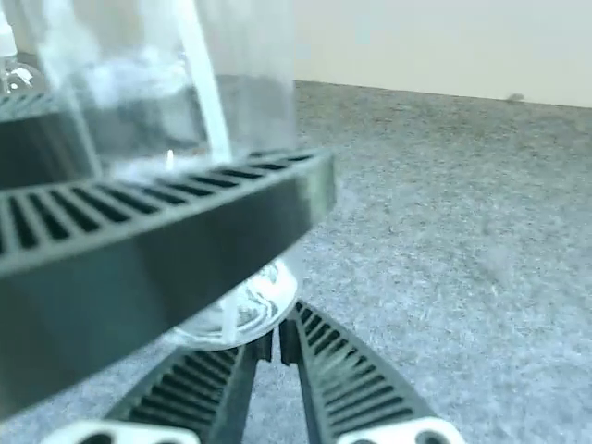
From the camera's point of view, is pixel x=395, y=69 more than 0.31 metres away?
yes
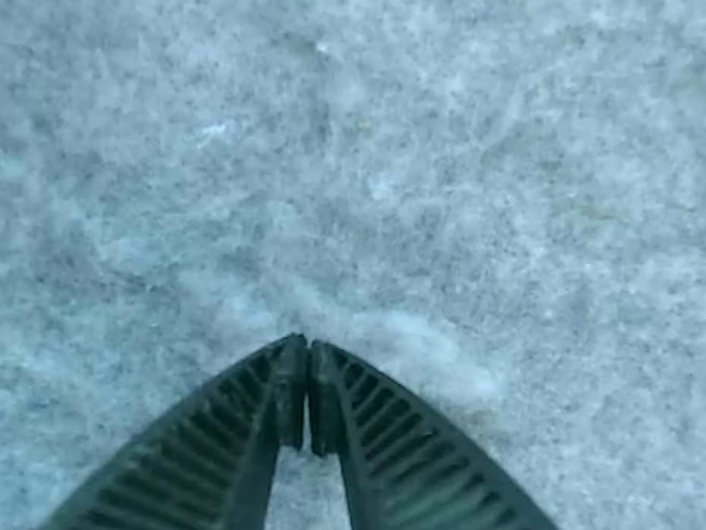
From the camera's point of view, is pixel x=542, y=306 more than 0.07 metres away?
yes
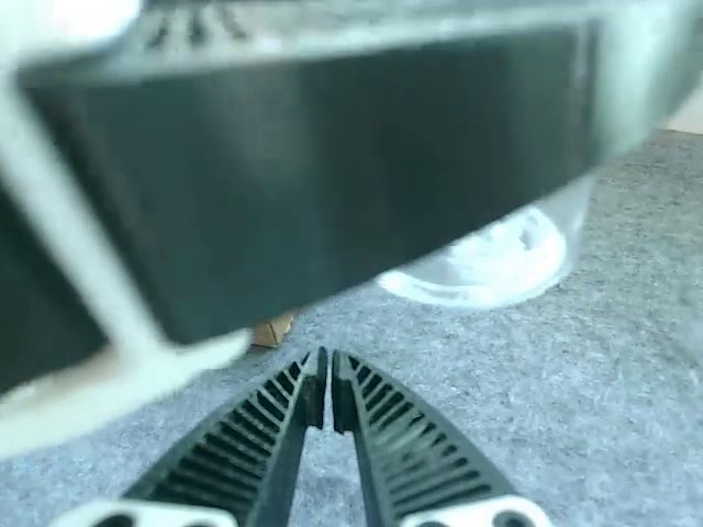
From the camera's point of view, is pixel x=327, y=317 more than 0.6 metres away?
no
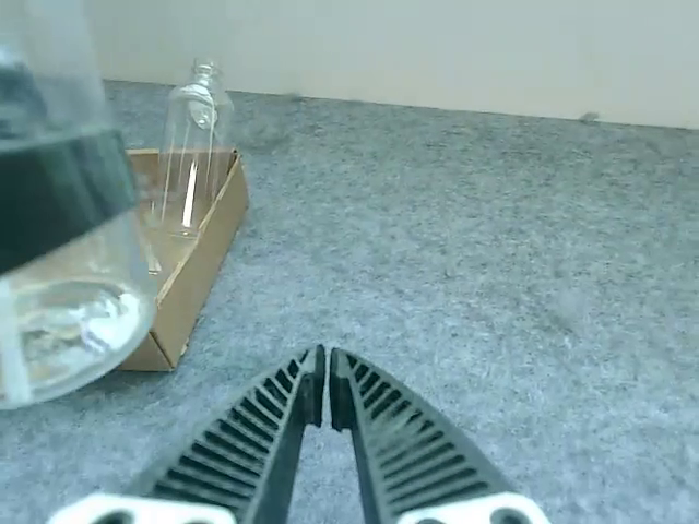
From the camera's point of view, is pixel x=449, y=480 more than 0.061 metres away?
yes
